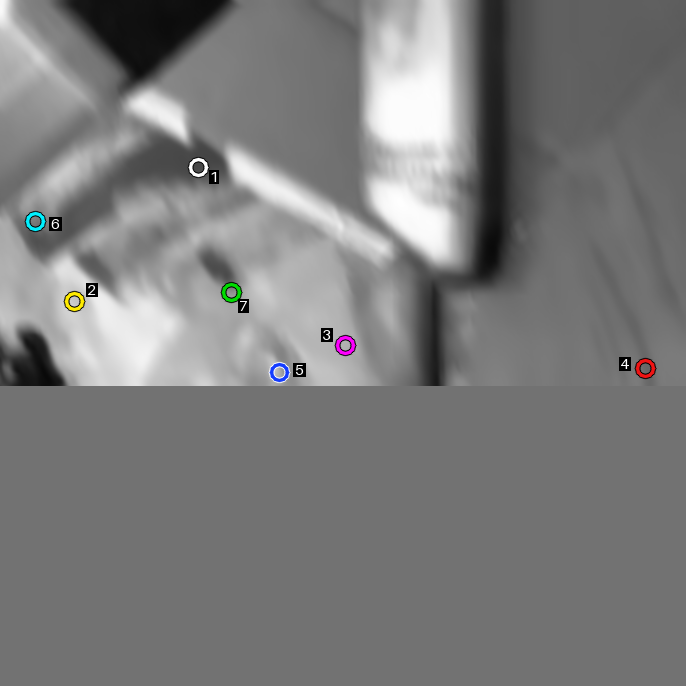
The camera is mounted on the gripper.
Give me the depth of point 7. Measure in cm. 105.1
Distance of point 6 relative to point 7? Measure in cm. 25.8
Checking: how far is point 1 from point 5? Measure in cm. 30.4
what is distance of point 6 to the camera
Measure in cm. 104.4
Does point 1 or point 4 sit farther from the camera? point 1
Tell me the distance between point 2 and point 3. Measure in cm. 35.6
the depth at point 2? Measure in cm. 109.0
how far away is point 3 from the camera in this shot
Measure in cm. 106.2
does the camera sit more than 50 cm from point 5 Yep
